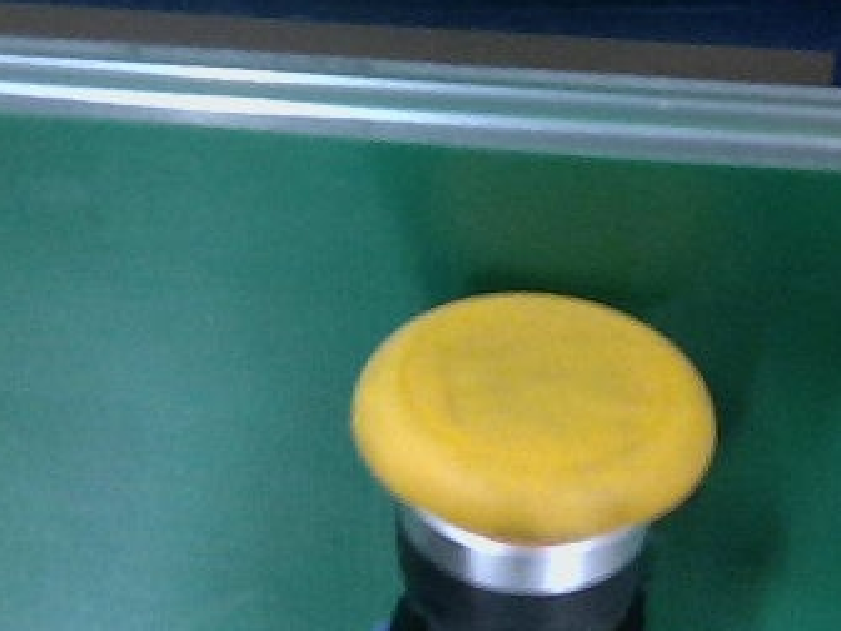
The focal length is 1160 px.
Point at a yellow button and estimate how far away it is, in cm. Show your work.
Pixel: (536, 419)
Opposite edges: (354, 419), (714, 419)
Size in the image = 714 − 354 = 360 px
Real size ≈ 4.2 cm
Distance from the camera = focal length × real size / size in the image = 1160 × 4.2 / 360 = 13.5 cm
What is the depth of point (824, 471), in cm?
14.9
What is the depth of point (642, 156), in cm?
13.4
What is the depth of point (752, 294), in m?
0.140
